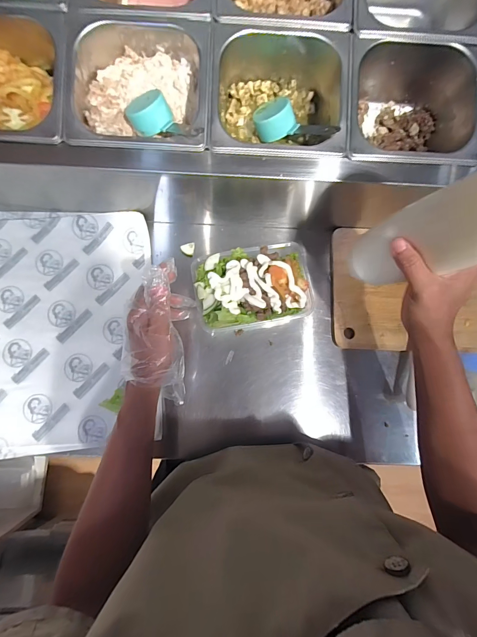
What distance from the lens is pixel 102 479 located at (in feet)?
1.125

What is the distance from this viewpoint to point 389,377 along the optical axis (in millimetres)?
513

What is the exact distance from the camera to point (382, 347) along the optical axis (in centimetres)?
51.4

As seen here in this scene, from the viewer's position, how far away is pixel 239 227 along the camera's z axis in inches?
21.22

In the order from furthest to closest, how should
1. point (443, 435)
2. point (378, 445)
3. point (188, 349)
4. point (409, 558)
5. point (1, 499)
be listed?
point (1, 499), point (188, 349), point (378, 445), point (443, 435), point (409, 558)

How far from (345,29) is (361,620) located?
1.926 feet

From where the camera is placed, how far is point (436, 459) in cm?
34.3

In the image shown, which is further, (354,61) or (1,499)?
(1,499)

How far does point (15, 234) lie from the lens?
513mm

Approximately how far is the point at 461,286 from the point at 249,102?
0.388 m

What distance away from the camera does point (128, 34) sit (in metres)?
0.410

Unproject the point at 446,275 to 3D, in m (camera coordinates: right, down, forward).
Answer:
(0.206, -0.043, 0.317)

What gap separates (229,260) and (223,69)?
24.4 centimetres

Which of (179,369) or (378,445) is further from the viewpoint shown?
(378,445)

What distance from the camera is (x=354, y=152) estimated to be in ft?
1.321

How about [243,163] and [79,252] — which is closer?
[243,163]

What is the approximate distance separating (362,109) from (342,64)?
101mm

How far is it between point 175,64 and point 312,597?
1.924ft

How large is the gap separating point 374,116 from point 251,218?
9.59 inches

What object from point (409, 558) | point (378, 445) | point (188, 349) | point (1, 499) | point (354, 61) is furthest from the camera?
point (1, 499)

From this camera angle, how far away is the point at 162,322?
374 millimetres

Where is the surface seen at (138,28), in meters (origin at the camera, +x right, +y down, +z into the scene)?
(-0.127, -0.364, 0.402)

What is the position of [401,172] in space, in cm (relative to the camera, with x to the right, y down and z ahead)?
(22.0, -19.8, 43.4)
